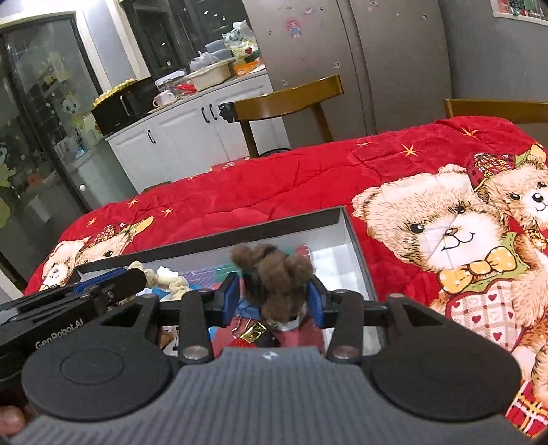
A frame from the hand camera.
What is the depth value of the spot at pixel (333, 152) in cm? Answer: Approx. 34.7 centimeters
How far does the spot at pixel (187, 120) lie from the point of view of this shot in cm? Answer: Approx. 153.2 centimeters
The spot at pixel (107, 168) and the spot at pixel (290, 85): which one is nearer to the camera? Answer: The spot at pixel (290, 85)
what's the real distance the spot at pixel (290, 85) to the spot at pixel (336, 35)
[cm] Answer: Approx. 32.7 centimeters
